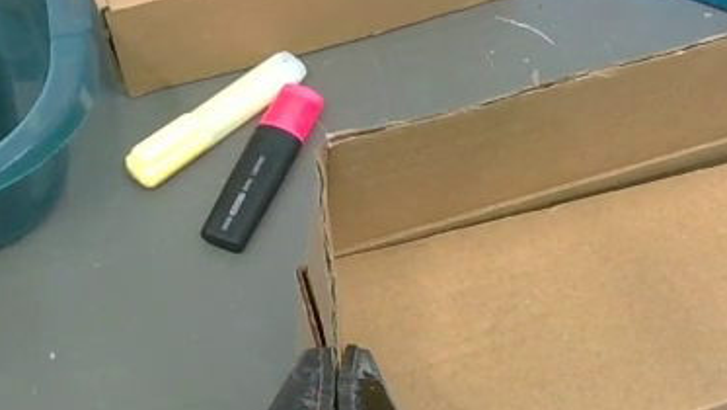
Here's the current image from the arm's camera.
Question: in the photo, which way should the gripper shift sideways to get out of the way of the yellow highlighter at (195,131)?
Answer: Right

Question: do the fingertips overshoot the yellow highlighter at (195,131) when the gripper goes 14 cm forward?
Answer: No

